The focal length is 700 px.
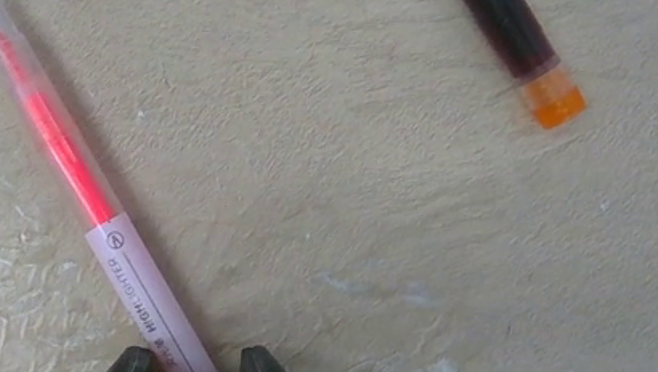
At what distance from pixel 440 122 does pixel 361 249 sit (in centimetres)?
3.1

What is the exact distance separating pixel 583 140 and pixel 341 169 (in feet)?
0.170

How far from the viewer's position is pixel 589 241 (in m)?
0.161

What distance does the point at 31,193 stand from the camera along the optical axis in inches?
5.58

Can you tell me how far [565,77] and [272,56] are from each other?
0.194 feet

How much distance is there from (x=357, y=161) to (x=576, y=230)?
0.050m

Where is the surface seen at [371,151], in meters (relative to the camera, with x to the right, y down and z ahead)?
(0.008, -0.007, 0.154)

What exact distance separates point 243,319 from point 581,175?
7.9 cm

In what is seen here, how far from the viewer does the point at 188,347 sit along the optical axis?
0.471 ft

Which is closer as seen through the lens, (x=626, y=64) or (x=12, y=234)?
(x=12, y=234)

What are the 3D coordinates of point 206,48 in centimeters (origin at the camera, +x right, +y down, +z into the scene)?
(-2.6, -2.9, 14.8)

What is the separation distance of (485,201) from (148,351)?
7.9 cm

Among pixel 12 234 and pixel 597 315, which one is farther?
pixel 597 315

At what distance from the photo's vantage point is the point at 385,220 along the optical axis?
154 millimetres

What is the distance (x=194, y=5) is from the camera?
0.485 feet

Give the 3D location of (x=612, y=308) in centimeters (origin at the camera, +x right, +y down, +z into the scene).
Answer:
(6.0, 2.7, 16.2)

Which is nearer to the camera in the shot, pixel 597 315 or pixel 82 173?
pixel 82 173

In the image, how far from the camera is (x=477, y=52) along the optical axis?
15.7cm

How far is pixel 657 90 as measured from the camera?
0.163m

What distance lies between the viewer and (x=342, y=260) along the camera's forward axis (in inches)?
6.00

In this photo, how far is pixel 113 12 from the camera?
0.476 feet
